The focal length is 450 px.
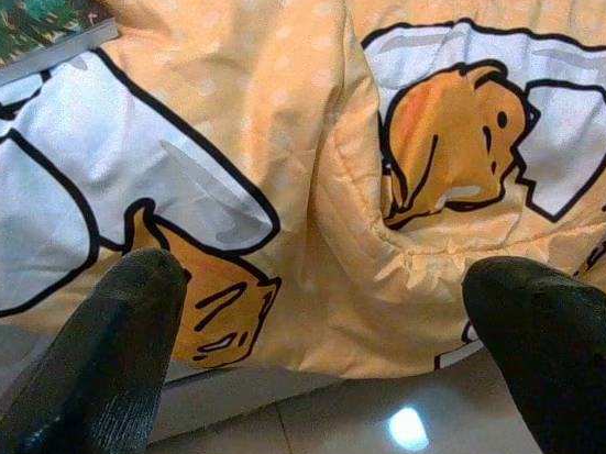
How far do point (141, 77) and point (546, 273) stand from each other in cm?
25.1

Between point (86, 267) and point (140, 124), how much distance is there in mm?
98

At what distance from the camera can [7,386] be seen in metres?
0.369

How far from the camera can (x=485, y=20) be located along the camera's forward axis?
35.2 cm

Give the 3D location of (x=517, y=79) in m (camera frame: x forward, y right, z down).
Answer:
(0.348, 0.165, -0.113)

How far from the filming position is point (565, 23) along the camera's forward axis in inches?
14.49

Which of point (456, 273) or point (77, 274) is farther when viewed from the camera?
point (456, 273)

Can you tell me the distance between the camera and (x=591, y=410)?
67 millimetres

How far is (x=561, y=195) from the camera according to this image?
37.8 cm

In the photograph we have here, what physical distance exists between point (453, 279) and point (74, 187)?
268 mm

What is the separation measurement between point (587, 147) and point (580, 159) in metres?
0.011

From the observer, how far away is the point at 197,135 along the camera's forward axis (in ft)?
0.861

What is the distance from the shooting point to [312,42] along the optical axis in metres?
0.278

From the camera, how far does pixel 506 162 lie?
35.9cm

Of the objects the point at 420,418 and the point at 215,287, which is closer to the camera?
the point at 215,287

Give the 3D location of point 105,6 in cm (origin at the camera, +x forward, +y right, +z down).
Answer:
(29.5, -13.2, -14.7)

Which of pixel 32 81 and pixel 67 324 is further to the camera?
pixel 32 81

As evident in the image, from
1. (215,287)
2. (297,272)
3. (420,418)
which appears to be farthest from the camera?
(420,418)

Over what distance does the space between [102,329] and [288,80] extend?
232mm

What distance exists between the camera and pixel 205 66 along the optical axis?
270 mm

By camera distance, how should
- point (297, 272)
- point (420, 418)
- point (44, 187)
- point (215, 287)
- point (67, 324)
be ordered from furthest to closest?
1. point (420, 418)
2. point (297, 272)
3. point (215, 287)
4. point (44, 187)
5. point (67, 324)

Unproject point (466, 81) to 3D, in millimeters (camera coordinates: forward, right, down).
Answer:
(334, 121, -107)

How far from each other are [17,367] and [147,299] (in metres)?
0.356
